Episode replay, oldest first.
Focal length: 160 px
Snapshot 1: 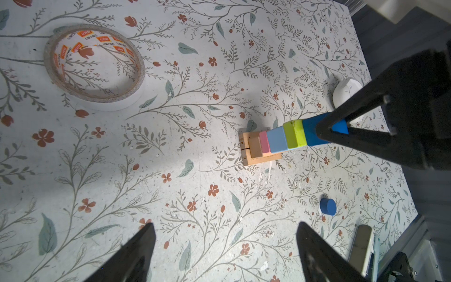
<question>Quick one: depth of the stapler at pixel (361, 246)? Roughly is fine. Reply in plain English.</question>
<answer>It's roughly 33 centimeters from the lens.</answer>
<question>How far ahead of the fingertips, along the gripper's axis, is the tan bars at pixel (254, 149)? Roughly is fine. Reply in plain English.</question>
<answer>Something like 15 centimeters.</answer>
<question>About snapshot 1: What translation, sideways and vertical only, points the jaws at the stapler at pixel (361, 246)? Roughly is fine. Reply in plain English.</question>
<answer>The move is 29 centimeters to the right and 24 centimeters down.</answer>
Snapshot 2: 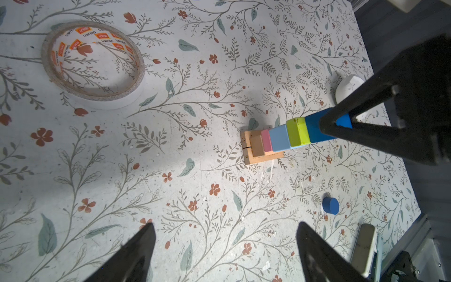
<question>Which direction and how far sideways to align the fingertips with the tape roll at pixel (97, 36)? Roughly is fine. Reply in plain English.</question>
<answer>Looks like 15 centimeters to the left.</answer>
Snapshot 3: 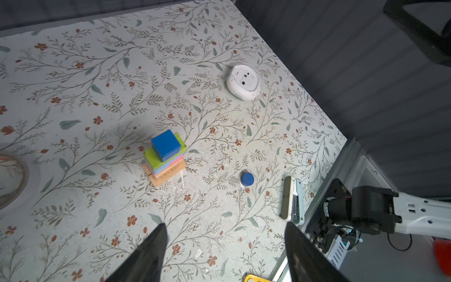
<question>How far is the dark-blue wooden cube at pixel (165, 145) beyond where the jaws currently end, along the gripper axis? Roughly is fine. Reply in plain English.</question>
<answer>Still 14 centimeters.</answer>
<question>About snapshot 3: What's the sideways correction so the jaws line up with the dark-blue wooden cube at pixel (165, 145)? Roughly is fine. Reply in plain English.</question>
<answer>Best guess: 8 centimeters to the left.</answer>
